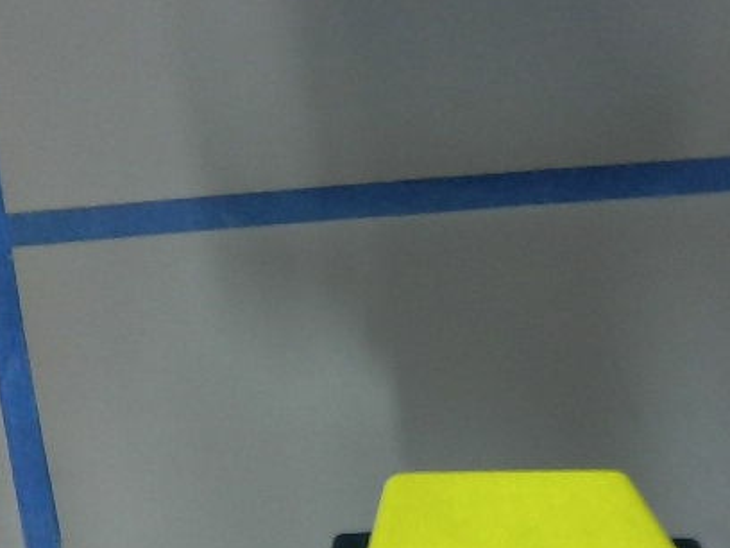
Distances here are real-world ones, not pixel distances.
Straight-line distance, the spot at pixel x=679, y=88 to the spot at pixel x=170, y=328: 16.6 cm.
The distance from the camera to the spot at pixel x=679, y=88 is 23.3 cm.
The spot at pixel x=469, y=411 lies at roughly 25.5 cm from the camera.
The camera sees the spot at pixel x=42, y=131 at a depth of 25.5 cm.
